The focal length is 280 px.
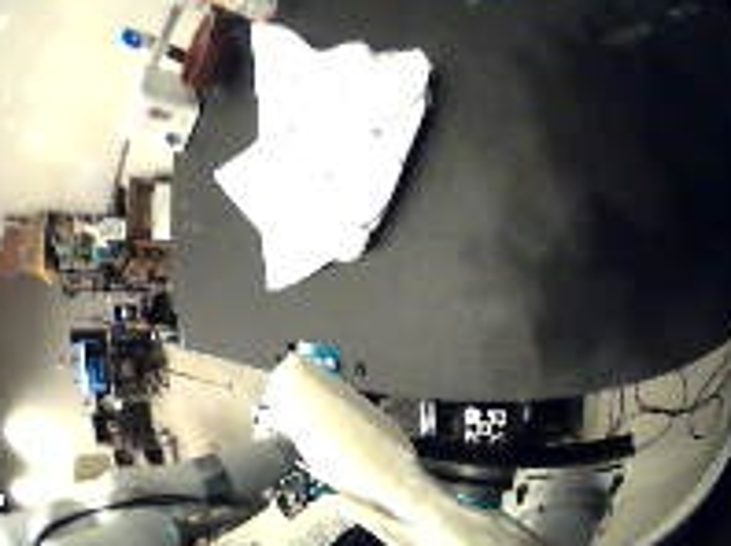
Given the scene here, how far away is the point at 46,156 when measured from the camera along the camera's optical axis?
0.739m

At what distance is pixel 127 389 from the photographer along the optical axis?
3332 millimetres

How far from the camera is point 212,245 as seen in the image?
0.505m

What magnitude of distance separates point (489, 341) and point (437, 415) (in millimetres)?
639

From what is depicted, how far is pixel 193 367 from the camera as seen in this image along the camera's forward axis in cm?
257.0

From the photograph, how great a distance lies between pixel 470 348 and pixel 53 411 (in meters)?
6.199

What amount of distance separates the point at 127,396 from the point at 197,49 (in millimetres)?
5127

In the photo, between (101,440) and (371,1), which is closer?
(371,1)

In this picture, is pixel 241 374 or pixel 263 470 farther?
pixel 241 374

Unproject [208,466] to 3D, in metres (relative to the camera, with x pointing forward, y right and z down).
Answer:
(0.366, -0.221, 0.330)

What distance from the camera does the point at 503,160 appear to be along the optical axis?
20.0cm

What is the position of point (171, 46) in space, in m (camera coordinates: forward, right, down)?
(0.421, -0.438, -0.549)

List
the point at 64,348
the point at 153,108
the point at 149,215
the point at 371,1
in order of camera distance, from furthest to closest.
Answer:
the point at 64,348 > the point at 149,215 > the point at 153,108 > the point at 371,1

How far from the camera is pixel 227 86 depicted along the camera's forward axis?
1.551 feet

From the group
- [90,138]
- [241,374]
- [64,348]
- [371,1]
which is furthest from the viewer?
[64,348]

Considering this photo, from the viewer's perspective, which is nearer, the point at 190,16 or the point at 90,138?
the point at 190,16

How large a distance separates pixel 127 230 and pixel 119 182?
1.404 feet

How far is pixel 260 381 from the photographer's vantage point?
177.9 cm

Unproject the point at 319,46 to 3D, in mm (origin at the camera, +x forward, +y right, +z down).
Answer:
(305, -44, -309)

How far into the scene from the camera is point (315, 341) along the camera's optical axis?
0.326 m

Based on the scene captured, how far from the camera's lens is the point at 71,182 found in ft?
3.369

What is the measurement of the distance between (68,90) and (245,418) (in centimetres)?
231.2

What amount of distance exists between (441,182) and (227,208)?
395mm
